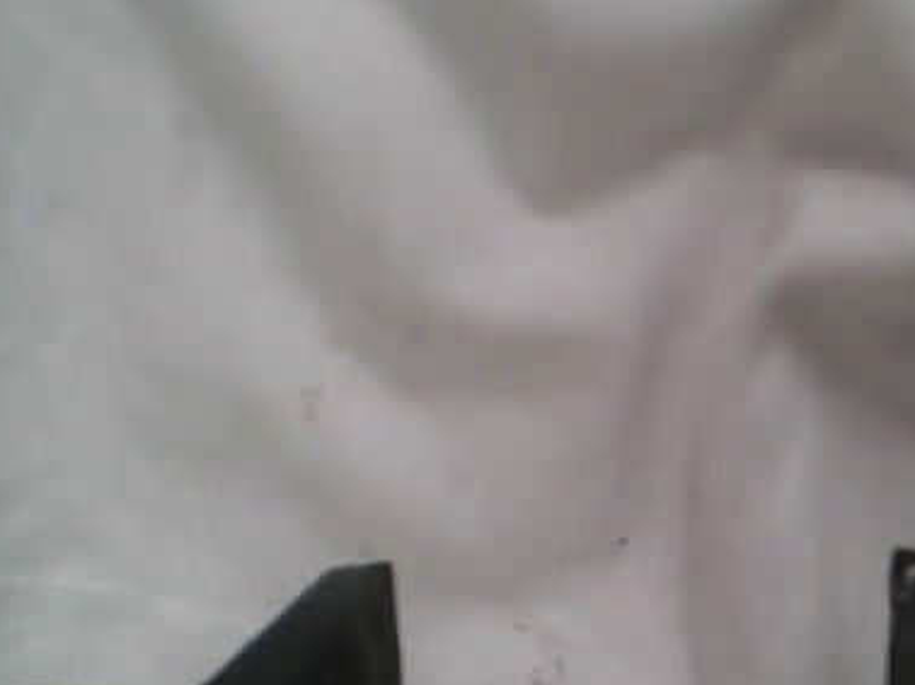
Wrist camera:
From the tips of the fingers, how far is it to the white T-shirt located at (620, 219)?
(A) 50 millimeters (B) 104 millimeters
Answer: (A) 50 millimeters
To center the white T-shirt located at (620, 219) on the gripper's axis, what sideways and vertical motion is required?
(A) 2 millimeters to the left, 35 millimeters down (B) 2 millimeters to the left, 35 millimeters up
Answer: (B) 2 millimeters to the left, 35 millimeters up
